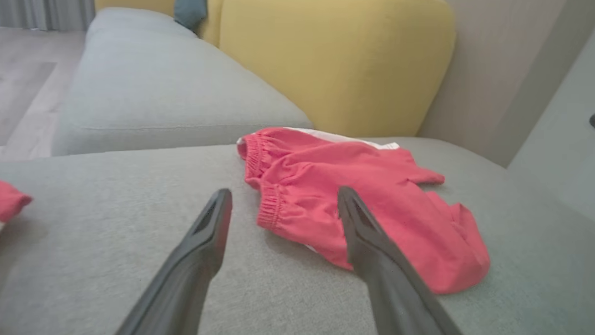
Question: How far away from the viewer does the shorts @ (400, 204) sit?
A. 0.267 m
B. 0.500 m
C. 0.936 m
Answer: A

Question: Estimate the real-world distance between point (464, 26) and point (145, 140).
A. 0.193 m
B. 0.400 m
C. 0.828 m
D. 1.716 m
Answer: C

Question: Could you figure out which of point (31, 3) and point (56, 229) is farther away?
A. point (31, 3)
B. point (56, 229)
Answer: A

Question: Can you tell how far point (336, 174) is from the camera?
A. 0.297 m
B. 0.175 m
Answer: A

Question: How far is the shorts @ (400, 204) to point (56, 229)?
A. 0.303 m
B. 0.437 m
C. 0.630 m
Answer: A

Question: Range to point (464, 26)?
A. 0.730 m
B. 1.471 m
Answer: A

